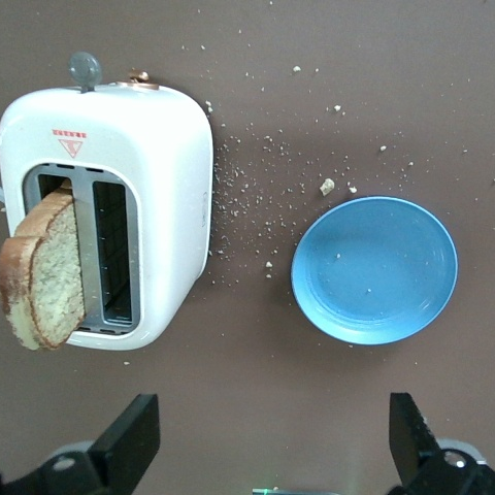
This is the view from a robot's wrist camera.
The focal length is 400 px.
Which side should I shove the toaster from, left or right, so it slides out of the frame across the more distant side edge?
Answer: left
Should a person facing the camera turn left to look at the toaster?
Answer: no
If this image were displayed mirrored, would the blue plate at (375, 262) show up on the right or left half?
Answer: left
Say the blue plate at (375, 262) is blown rightward. Does it drift toward the edge or the middle of the image?
Answer: the edge
